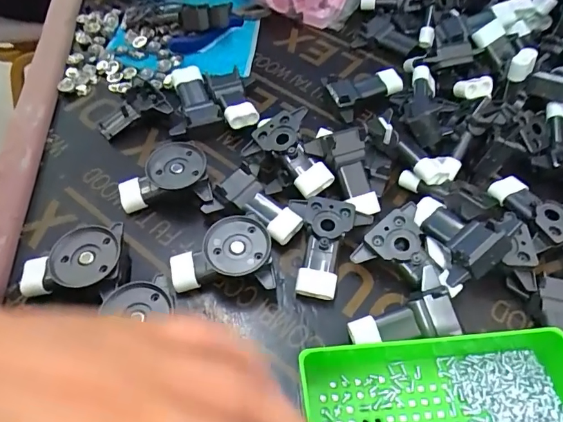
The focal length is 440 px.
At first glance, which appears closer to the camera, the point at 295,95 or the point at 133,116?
the point at 133,116

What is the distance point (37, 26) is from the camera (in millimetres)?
871

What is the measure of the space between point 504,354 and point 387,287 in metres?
0.077

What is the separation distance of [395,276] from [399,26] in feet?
0.942

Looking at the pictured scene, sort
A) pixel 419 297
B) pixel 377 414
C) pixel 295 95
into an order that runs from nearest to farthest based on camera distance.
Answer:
pixel 377 414
pixel 419 297
pixel 295 95

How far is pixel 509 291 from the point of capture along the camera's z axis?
288 millimetres

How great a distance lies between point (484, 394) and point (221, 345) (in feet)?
0.566

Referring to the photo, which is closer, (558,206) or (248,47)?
(558,206)

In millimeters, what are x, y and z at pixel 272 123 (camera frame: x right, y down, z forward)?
(-7, -65, 326)

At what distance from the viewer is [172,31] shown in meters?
0.429

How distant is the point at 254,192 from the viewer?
1.020ft

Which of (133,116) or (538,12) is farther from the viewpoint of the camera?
(538,12)

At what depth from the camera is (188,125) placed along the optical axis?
351 mm

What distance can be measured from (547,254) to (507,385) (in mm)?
108

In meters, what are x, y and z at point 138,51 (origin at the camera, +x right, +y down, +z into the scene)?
(-0.135, -0.150, 0.410)

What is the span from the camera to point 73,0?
0.453 metres

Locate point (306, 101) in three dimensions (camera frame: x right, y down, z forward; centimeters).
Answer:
(2.2, -9.8, 39.0)

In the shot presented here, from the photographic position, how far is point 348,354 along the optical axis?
0.842 feet

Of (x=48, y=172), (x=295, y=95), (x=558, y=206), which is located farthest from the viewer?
(x=295, y=95)

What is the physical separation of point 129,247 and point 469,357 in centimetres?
23.0

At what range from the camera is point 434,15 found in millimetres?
448

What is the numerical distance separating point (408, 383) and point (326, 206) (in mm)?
120

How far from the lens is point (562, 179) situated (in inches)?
13.26
